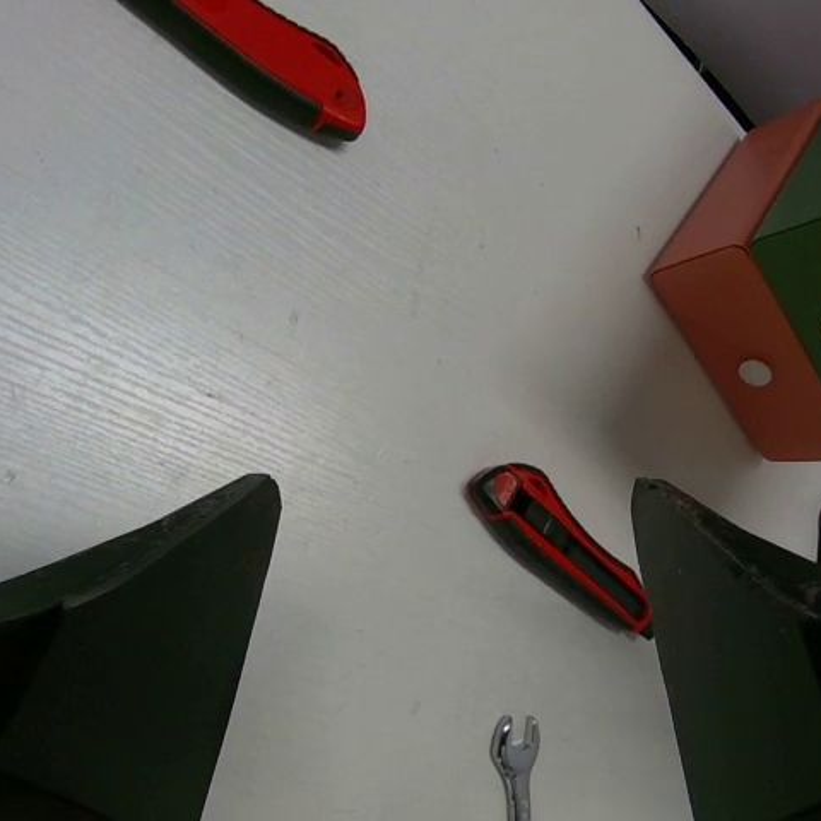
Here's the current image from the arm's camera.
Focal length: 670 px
What's the straight-line gap from fingertip to the red-handled knife located at x=286, y=69?
=> 9.0 in from the fingertips.
What's the straight-line gap from fingertip to the silver wrench located at x=513, y=760?
=> 9.9 in from the fingertips.
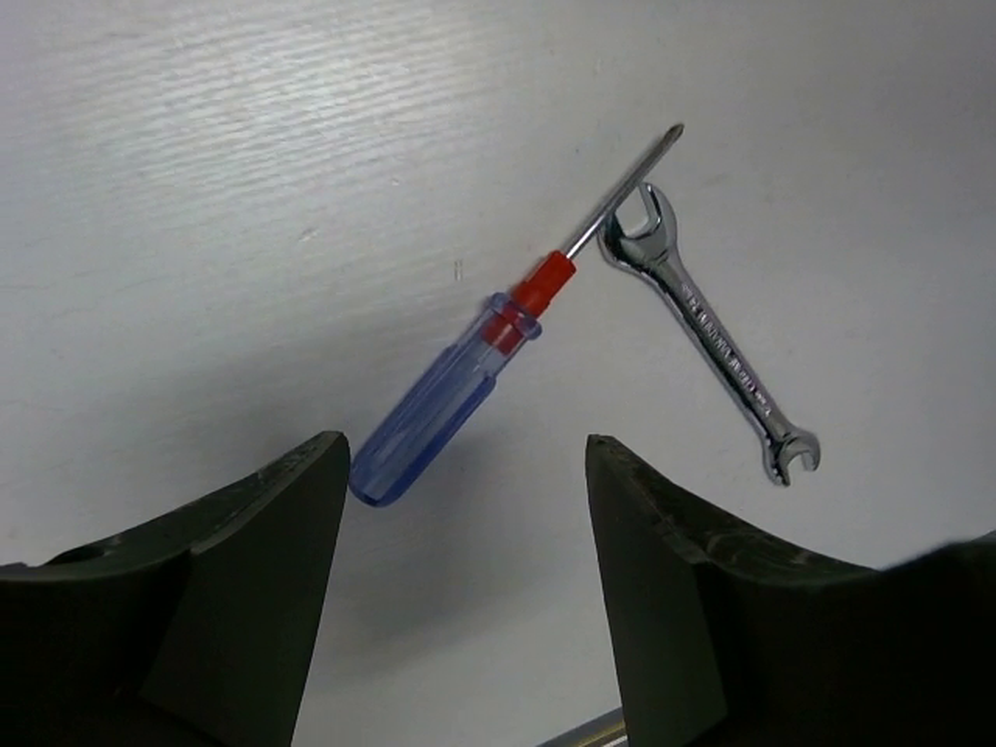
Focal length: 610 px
What's the straight-line gap from fingertip to the screwdriver located at x=455, y=385?
=> 2.0 in from the fingertips.
What's the straight-line gap from fingertip to the silver wrench located at x=648, y=256?
=> 4.4 in from the fingertips.
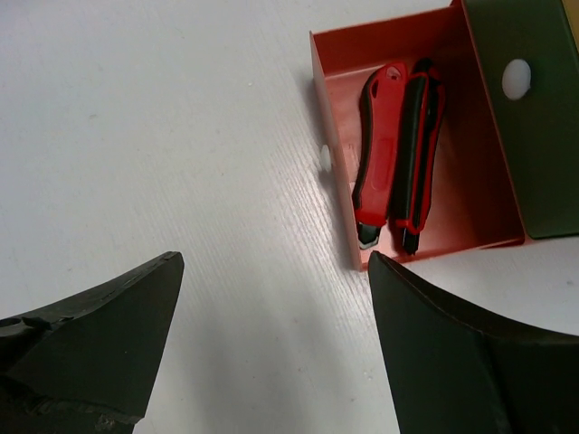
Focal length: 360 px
What's the straight-line gap from fingertip to the green drawer located at x=537, y=124?
=> 6.6 in from the fingertips.
What's the straight-line gap from fingertip to the white knob located at x=517, y=71?
=> 6.9 in from the fingertips.
